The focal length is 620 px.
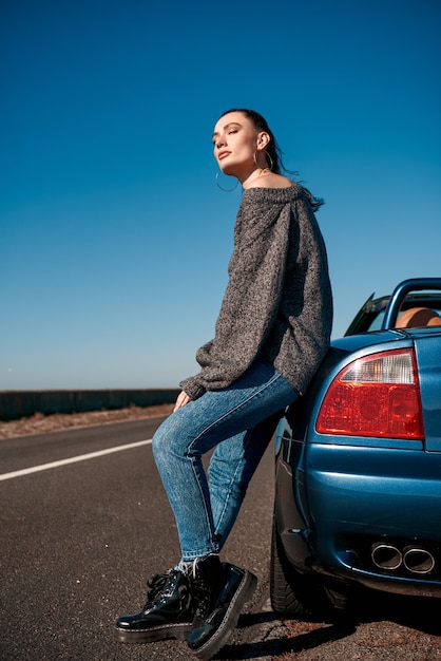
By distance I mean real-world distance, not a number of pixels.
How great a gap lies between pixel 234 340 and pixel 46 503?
3583mm

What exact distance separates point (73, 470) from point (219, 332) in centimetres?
520

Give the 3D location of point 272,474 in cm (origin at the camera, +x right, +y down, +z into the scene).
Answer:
(60, 167, 722)

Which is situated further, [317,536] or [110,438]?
[110,438]

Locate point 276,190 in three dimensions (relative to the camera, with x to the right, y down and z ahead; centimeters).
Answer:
(21, -51, 228)

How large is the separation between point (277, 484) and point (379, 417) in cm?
59

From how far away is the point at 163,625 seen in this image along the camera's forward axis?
227cm

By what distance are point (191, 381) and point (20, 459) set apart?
244 inches

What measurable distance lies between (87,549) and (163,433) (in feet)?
6.00

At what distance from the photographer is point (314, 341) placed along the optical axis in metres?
2.29

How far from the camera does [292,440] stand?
2357 mm

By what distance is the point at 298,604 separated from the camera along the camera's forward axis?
2643 millimetres

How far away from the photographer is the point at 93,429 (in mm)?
13250

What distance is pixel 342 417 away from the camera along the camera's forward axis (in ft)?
7.08

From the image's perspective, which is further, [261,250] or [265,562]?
[265,562]

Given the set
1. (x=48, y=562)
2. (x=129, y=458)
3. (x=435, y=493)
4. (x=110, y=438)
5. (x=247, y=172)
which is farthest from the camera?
(x=110, y=438)

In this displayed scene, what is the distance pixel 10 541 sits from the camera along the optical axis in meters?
3.97

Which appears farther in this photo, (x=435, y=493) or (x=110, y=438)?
(x=110, y=438)

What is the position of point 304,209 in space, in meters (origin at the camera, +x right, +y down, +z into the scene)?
(0.31, -0.45, 2.33)

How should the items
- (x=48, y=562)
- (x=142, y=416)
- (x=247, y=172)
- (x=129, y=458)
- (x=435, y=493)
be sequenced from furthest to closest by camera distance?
(x=142, y=416), (x=129, y=458), (x=48, y=562), (x=247, y=172), (x=435, y=493)

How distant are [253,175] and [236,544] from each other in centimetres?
250

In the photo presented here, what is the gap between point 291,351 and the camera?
7.39ft

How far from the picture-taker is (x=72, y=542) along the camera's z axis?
3.95m
